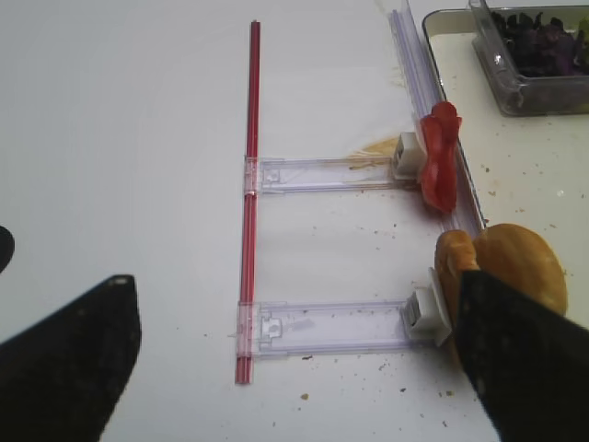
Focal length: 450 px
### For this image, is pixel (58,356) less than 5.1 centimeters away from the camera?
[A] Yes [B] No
B

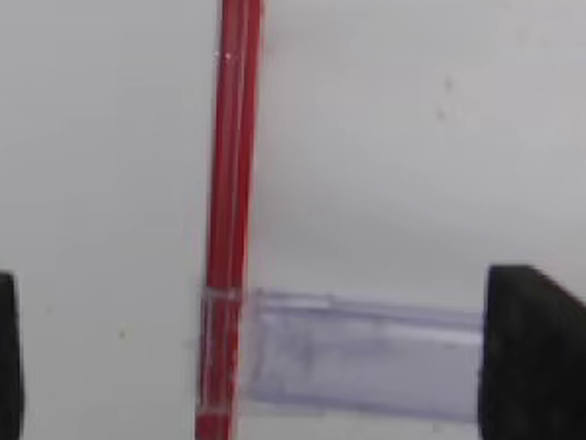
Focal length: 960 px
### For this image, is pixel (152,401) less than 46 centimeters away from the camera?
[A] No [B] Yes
B

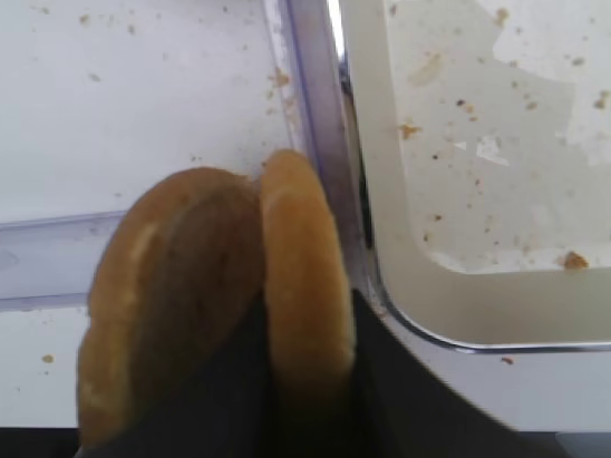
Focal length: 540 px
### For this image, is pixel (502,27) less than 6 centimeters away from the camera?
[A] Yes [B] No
B

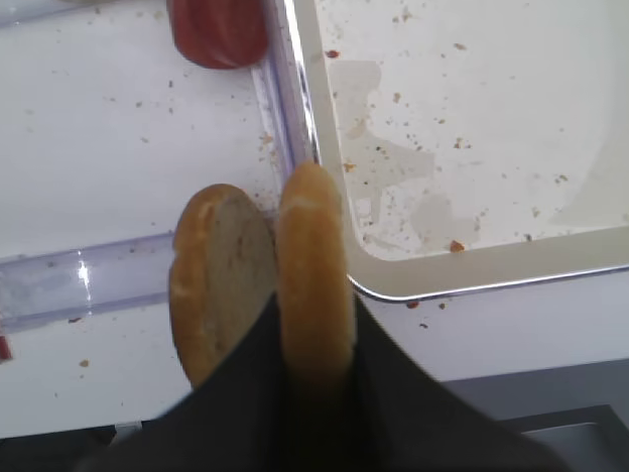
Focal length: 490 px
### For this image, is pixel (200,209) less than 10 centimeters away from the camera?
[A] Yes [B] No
B

